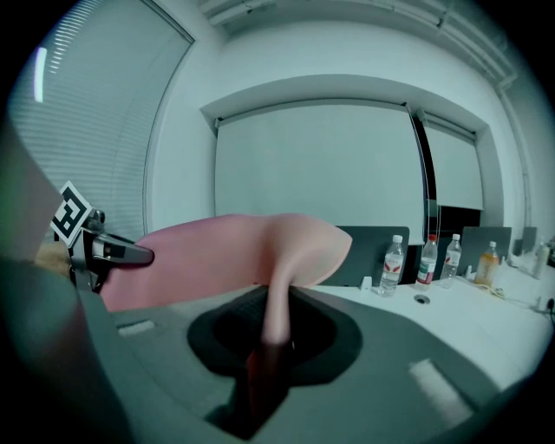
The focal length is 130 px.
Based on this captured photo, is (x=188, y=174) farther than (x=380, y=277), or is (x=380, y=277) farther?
(x=188, y=174)

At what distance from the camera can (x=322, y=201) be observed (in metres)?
0.647

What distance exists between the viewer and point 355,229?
1.430ft

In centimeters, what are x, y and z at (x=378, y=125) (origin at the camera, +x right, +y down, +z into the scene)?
(56.0, -53.5, 52.8)

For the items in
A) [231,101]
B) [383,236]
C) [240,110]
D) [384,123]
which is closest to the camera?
[383,236]

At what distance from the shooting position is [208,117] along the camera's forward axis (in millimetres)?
723

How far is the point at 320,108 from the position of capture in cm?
60.2

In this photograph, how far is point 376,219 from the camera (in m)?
0.581

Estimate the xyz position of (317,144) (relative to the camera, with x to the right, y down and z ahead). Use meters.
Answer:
(0.210, -0.409, 0.628)

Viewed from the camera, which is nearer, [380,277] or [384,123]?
[380,277]

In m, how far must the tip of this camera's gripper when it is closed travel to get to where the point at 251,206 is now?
0.673

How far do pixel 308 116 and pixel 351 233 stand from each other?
26.59 inches

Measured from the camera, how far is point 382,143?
1.758ft

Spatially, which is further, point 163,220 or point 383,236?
point 163,220

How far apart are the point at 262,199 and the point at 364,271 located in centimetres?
60.6

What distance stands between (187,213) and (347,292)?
0.879 m

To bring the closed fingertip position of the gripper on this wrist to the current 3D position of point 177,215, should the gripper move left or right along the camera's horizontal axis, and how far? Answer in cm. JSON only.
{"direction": "left", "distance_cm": 53.1}

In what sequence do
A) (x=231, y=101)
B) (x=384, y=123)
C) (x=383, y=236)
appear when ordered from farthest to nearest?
(x=231, y=101)
(x=384, y=123)
(x=383, y=236)

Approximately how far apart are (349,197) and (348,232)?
10.01 inches

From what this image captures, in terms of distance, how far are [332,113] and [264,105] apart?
1.424ft

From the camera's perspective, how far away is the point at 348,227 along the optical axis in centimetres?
44.3

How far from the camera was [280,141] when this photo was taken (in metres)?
0.676

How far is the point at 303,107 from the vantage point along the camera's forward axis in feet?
2.049

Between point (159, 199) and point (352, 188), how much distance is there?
3.118 feet

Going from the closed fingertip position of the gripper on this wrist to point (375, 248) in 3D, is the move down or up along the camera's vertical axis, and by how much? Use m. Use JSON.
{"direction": "down", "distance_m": 0.051}

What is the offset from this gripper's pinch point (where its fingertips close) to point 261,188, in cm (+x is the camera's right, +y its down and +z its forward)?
(-8.9, -23.5, 61.8)

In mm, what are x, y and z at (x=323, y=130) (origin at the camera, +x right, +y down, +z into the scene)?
(248, -493, 612)
